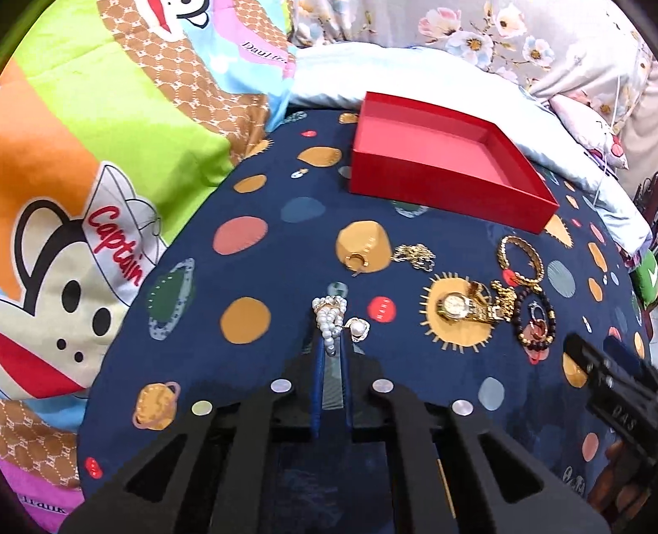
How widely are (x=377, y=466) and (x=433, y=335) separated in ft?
0.32

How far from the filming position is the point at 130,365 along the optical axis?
5.40 inches

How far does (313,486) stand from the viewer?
10.6 cm

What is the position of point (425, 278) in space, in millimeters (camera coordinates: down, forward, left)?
(9, 196, -77)

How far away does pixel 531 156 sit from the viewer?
35.9cm

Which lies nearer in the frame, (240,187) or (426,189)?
(426,189)

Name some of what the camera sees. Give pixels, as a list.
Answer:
- white pearl strand (329, 317)
- gold bangle (520, 258)
- pearl earring (357, 329)
- empty red box (449, 164)
- gold hoop (356, 261)
- gold chain (415, 255)

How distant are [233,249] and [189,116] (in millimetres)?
187

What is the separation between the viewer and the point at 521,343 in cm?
16.1

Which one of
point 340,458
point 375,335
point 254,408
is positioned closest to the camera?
point 254,408

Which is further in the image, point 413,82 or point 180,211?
point 413,82

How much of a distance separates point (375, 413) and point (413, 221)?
19.4 cm

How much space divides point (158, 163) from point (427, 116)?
0.40m

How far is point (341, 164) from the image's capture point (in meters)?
0.29

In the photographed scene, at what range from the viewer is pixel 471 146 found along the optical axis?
1.156ft

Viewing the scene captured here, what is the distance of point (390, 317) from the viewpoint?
175 mm

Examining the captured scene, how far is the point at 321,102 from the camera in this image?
378 mm

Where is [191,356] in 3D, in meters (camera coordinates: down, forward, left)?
(0.060, 0.148, 0.092)
